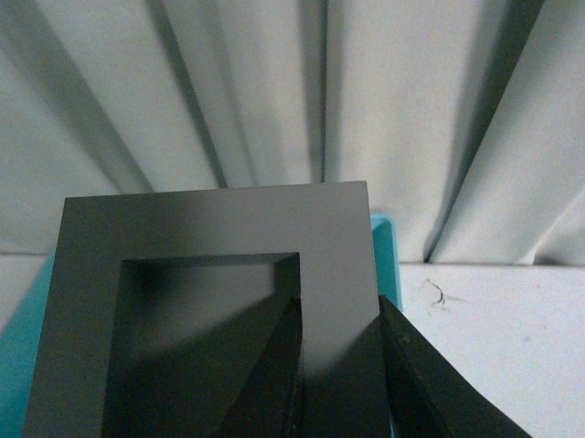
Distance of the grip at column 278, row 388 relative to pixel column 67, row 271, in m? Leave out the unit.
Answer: 0.066
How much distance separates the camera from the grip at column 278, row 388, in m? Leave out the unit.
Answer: 0.068
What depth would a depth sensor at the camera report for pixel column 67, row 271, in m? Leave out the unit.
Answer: 0.096
